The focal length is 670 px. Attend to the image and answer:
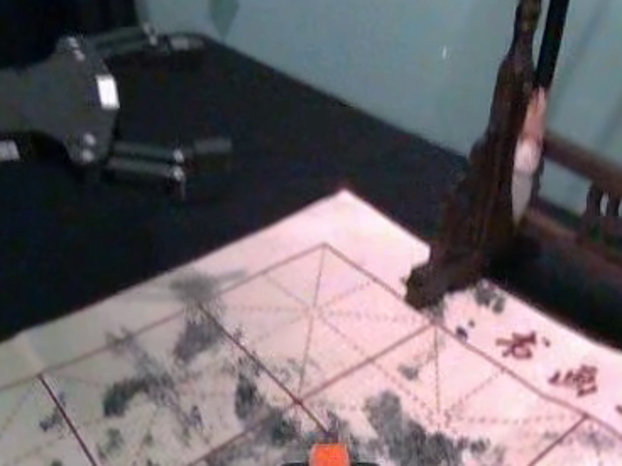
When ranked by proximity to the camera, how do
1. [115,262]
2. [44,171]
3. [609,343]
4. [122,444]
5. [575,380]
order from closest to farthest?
[122,444], [575,380], [609,343], [115,262], [44,171]

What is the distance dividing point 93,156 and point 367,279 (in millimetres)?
185

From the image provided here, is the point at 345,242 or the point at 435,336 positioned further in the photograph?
the point at 345,242

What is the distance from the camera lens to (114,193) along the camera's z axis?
50.6cm

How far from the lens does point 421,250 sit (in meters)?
0.439

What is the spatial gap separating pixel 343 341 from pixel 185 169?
131 mm

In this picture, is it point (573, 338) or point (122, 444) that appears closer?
point (122, 444)

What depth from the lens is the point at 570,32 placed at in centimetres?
44.1

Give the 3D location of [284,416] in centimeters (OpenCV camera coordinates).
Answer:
(-1.3, 9.1, 32.6)

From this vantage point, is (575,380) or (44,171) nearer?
(575,380)

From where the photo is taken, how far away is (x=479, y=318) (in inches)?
15.07

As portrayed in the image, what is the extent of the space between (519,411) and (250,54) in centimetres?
53.8

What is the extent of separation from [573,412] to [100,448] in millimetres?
227

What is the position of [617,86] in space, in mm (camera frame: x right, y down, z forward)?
(192, -91, 425)

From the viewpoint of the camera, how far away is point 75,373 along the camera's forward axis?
35.3 cm

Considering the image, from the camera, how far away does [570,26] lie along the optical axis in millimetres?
440

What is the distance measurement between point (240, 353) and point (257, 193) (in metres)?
0.171

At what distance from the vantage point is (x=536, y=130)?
1.076ft

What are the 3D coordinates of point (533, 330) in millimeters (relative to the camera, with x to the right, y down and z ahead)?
(124, 55, 372)

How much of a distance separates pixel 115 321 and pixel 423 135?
0.313 meters

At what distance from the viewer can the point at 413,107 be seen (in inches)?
22.67

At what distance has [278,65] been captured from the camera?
0.715 metres

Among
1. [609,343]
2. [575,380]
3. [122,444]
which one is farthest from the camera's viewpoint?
[609,343]
